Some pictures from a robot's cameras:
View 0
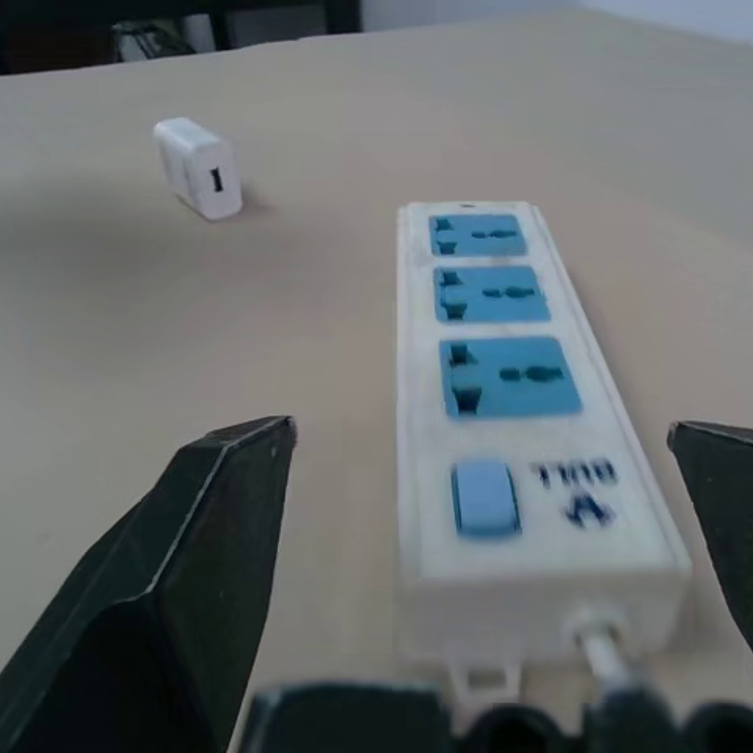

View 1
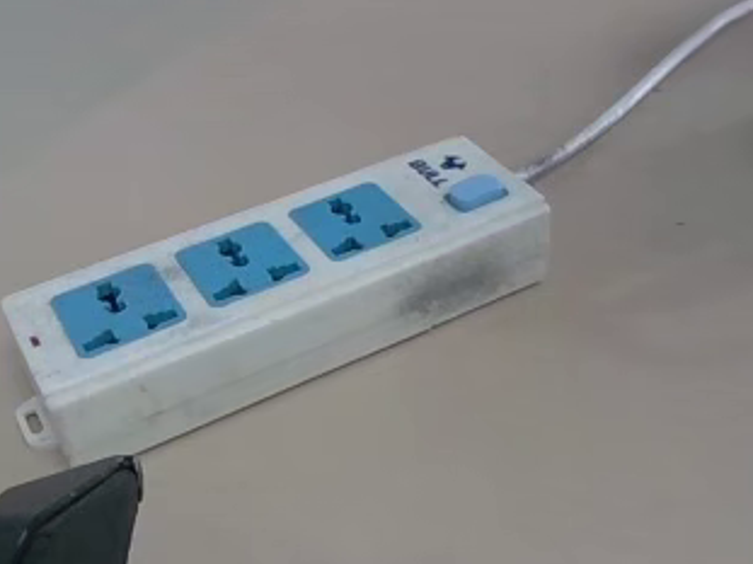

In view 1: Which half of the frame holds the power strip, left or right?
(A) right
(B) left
(B) left
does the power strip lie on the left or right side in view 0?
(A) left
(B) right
(B) right
